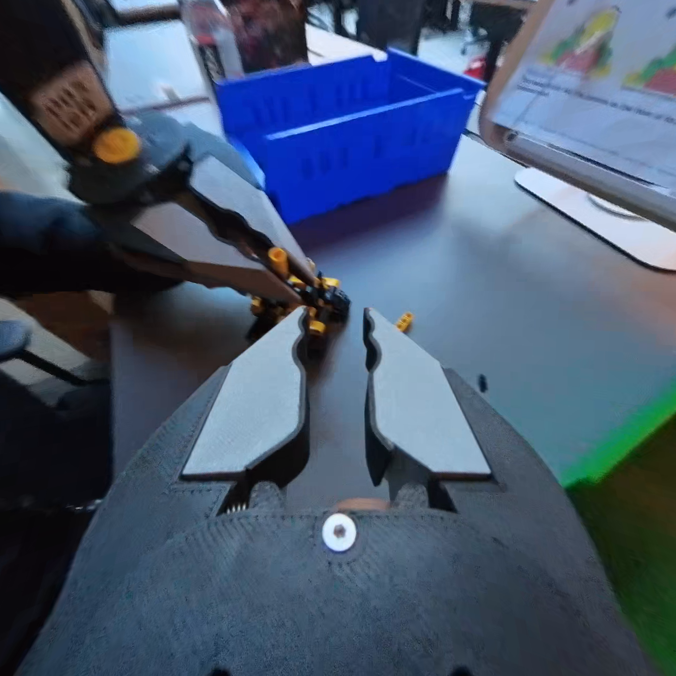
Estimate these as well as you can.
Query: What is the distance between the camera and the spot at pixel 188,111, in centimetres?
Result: 61.0 cm
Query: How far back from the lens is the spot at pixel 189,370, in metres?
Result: 0.254 m
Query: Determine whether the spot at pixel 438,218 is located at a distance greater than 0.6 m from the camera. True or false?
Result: false
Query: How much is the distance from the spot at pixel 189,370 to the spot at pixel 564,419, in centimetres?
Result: 30.6 cm
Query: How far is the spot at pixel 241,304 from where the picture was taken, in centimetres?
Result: 29.7 cm
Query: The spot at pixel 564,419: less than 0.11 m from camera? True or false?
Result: false
